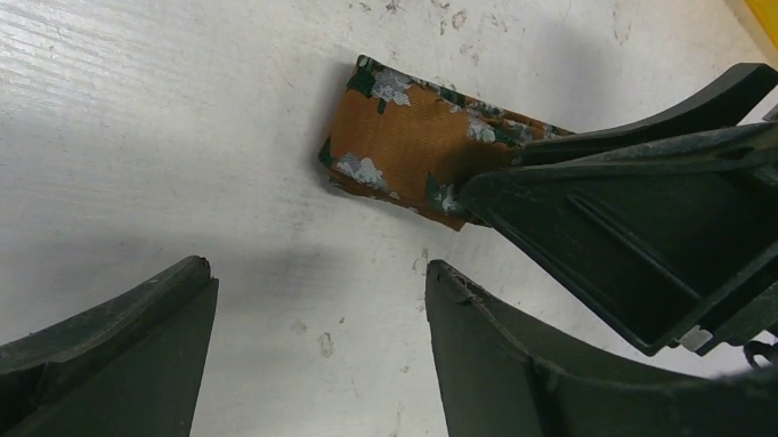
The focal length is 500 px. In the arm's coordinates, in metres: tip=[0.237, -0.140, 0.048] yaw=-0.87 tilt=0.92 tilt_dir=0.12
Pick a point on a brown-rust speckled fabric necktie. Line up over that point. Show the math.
Brown-rust speckled fabric necktie: at (415, 137)
Spot straight below the gripper: (257, 243)
Gap right in the image ≈ 0.044 m
Gap up in the image ≈ 0.039 m
Image right, in the arm's axes = (cos(yaw), sin(yaw)) = (cos(-0.87), sin(-0.87)) = (0.645, -0.764)
Image up, in the arm's axes = (-sin(yaw), cos(yaw)) = (0.764, 0.645)
Move = gap right * image right + gap up * image up = 0.044 * (0.645, -0.764) + 0.039 * (0.764, 0.645) = (0.058, -0.008) m
New position = tip + move = (0.237, -0.140) + (0.058, -0.008) = (0.295, -0.148) m
Distance to move = sqrt(0.058^2 + (-0.008)^2) = 0.059 m
Already lined up (within 0.02 m)? 0.059 >= 0.02, so no
